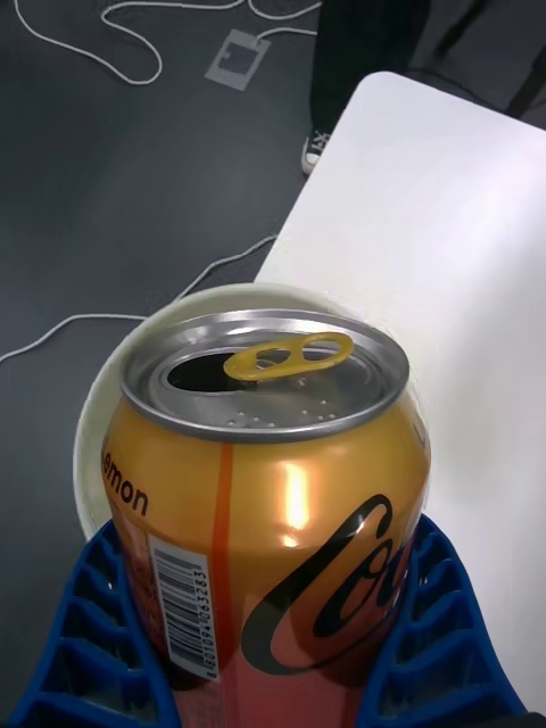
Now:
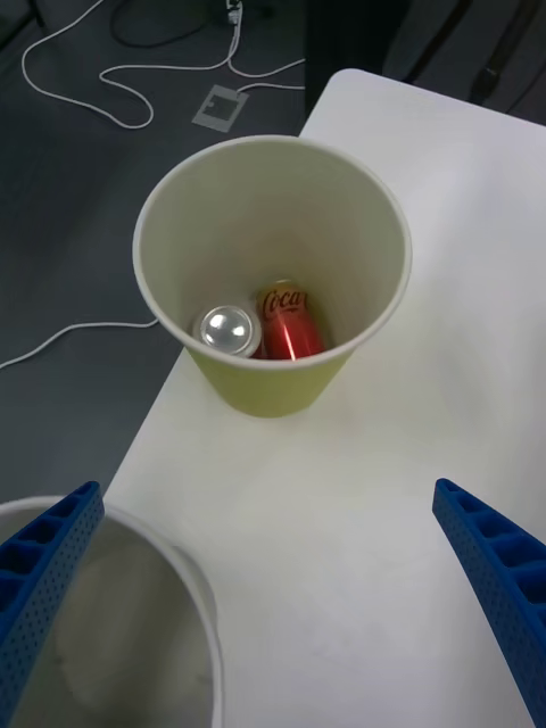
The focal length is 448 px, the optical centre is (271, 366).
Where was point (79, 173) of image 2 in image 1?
[80, 138]
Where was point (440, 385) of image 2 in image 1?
[456, 502]
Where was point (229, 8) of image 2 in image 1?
out of view
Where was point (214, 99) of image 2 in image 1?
[230, 48]
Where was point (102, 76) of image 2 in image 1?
[105, 17]
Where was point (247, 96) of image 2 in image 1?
[268, 43]
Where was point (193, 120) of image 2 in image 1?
[207, 74]
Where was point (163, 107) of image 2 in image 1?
[173, 57]
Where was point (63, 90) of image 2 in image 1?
[61, 33]
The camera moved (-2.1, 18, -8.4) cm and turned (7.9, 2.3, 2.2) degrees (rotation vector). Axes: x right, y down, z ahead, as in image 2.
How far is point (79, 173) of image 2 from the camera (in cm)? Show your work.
In image 1: (80, 138)
Lens distortion: small
With the camera's turn undone = (80, 138) rotated by (-7.9, -2.3, -2.2) degrees = (63, 215)
Shift in y = 215 - 173 = 42 px
Pixels from centre = 215 - 366 = -151 px
Depth = (focal length * move down - pixels from centre * move ahead) / shift = (448 * 18 - (-151) * (-8.4)) / 42 = (8064 - 1268.4) / 42 = 6795.6 / 42 = 161.8 cm
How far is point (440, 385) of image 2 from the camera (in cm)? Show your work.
In image 1: (456, 502)
Lens distortion: small
With the camera's turn undone = (456, 502) rotated by (-7.9, -2.3, -2.2) degrees = (451, 563)
Shift in y = 563 - 385 = 178 px
Pixels from centre = 563 - 366 = 197 px
Depth = (focal length * move down - pixels from centre * move ahead) / shift = (448 * 18 - 197 * (-8.4)) / 178 = (8064 - (-1654.8)) / 178 = 9718.8 / 178 = 54.6 cm
